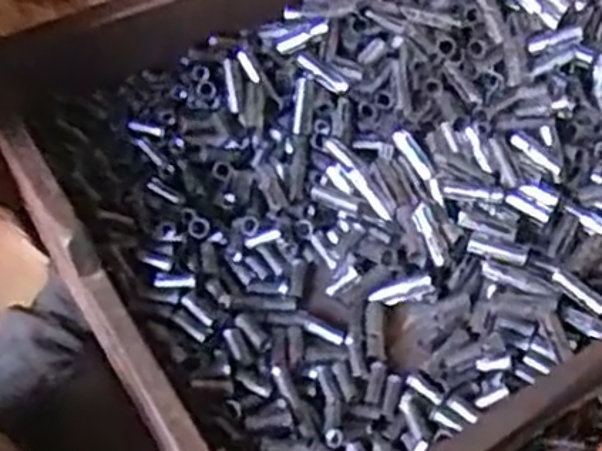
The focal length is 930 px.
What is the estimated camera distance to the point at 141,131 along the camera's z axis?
0.61 metres

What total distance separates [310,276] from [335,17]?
0.18 meters

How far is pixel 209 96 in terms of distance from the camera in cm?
62.6

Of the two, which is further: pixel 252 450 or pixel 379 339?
pixel 379 339

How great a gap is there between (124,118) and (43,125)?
49mm

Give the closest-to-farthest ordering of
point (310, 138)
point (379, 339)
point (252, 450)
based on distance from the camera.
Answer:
point (252, 450) < point (379, 339) < point (310, 138)

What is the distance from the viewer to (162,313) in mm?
554

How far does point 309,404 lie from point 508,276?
0.14 m

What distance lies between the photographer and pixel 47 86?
1.974 feet

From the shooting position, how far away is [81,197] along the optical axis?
0.57 m

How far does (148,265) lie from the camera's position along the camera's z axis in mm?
572

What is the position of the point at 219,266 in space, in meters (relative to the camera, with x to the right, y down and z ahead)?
(-0.047, 0.025, 0.580)

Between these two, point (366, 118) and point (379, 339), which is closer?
point (379, 339)

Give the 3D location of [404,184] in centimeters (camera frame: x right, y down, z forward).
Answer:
(6.7, -2.6, 59.0)

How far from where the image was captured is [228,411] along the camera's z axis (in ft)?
1.68

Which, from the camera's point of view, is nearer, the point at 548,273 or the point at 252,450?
the point at 252,450

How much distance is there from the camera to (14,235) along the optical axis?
624mm

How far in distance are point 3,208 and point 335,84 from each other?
223 mm

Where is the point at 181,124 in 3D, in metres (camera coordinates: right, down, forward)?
(-0.075, -0.066, 0.617)

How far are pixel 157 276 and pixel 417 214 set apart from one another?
0.16 meters

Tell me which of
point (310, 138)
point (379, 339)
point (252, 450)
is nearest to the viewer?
point (252, 450)

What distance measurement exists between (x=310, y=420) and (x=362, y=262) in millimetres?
104

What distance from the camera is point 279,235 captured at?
1.906 ft
